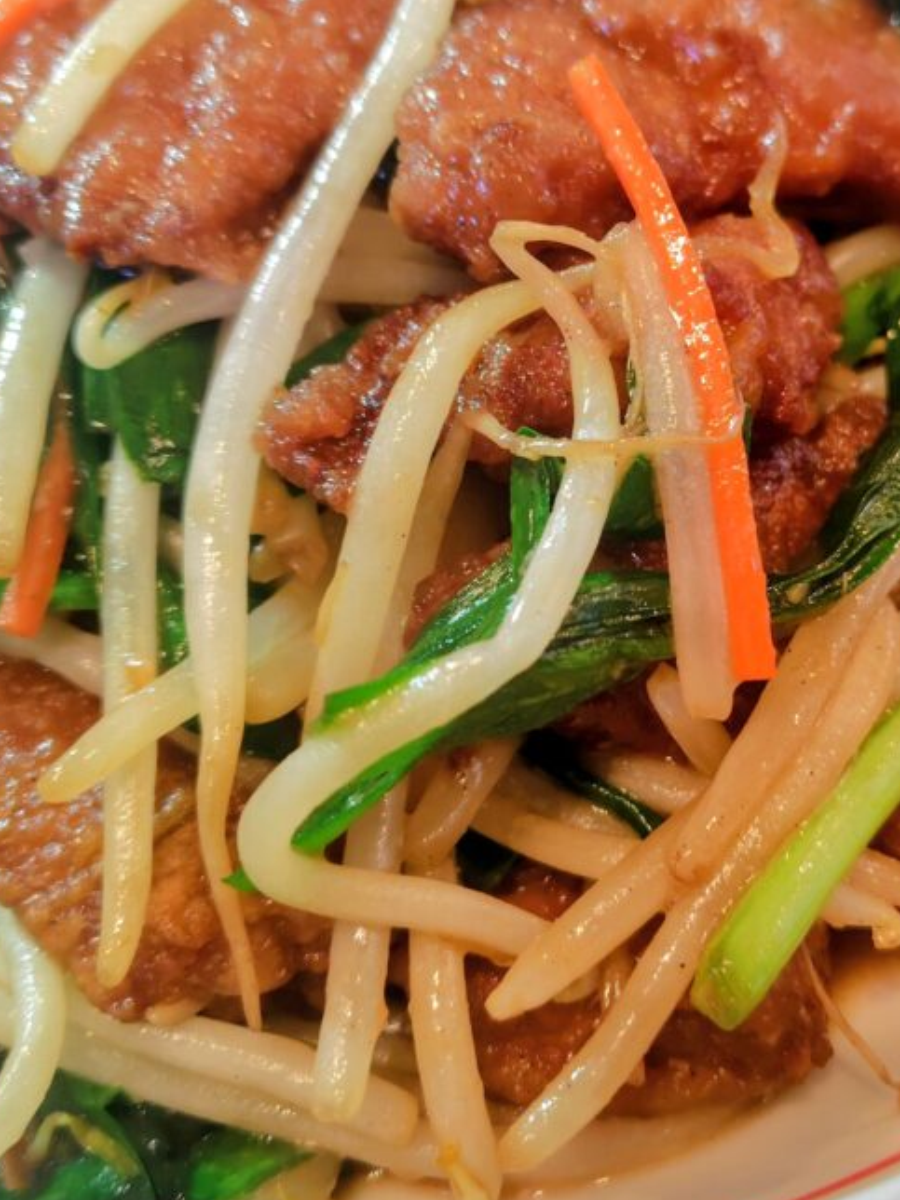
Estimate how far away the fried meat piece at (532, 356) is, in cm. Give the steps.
Edges: (269, 409), (841, 310)
Actual size ~ 5.6 cm
Apparent size = sqrt((841 - 269)**2 + (409 - 310)**2) = 581 px
Focal length ~ 1580 px
Depth = focal length * actual size / apparent size = 1580 * 5.6 / 581 = 15.2 cm
